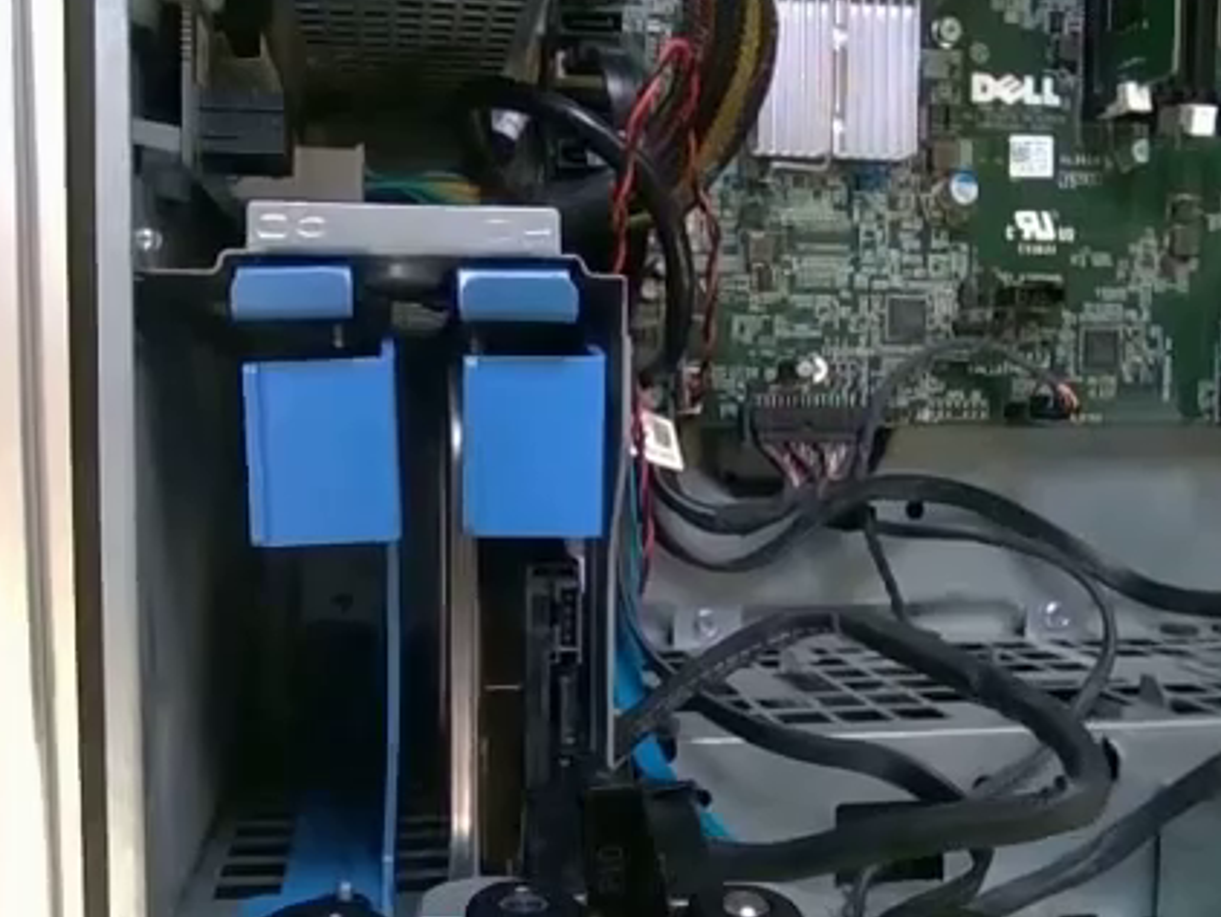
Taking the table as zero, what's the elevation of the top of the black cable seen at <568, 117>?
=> ~3.7 inches
